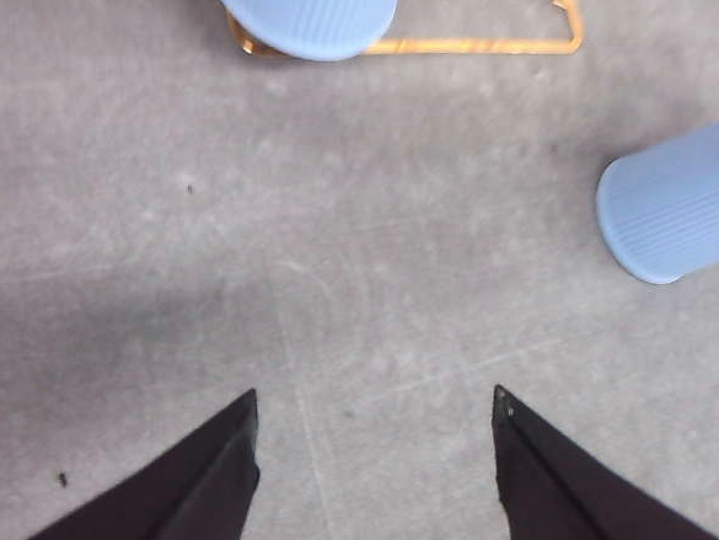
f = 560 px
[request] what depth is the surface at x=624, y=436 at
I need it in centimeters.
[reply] Maybe 31.0 cm.
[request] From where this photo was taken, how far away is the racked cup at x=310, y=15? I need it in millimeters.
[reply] Roughly 226 mm.
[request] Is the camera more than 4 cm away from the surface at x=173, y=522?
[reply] yep
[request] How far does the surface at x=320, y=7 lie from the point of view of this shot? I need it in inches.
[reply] 8.8 in from the camera.
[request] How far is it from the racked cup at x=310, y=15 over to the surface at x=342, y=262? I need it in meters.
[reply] 0.109 m or so.
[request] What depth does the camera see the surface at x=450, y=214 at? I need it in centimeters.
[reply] Maybe 30.2 cm.
